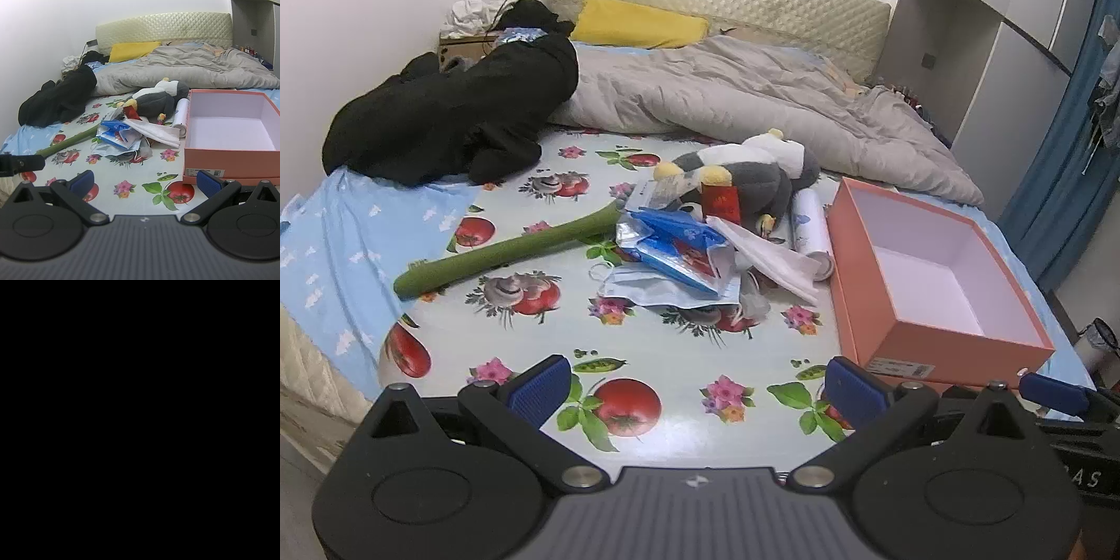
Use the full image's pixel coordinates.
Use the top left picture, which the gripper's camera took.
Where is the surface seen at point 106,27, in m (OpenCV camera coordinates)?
(-0.474, -1.515, 1.745)

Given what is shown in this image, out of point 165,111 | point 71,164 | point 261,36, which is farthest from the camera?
point 261,36

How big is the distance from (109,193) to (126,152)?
14.4 centimetres

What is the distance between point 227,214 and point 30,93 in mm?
1877

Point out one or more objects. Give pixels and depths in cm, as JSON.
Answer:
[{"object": "bed", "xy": [121, 172], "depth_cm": 46.4}]

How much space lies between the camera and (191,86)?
31.43 inches

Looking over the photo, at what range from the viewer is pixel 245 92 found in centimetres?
49.6

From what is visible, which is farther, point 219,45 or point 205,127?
point 219,45

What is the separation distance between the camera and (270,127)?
42.9 centimetres

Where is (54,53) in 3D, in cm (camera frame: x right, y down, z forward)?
(-111.9, -109.6, 162.1)

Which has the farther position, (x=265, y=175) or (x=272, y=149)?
(x=272, y=149)

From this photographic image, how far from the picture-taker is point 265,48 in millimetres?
1316

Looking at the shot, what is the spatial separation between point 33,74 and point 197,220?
1.94 metres

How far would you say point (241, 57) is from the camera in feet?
3.20

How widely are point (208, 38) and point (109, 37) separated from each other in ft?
4.29

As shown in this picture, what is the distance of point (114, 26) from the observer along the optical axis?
1.72m

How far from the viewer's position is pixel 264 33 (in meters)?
1.20

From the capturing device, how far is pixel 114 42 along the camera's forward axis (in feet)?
6.07
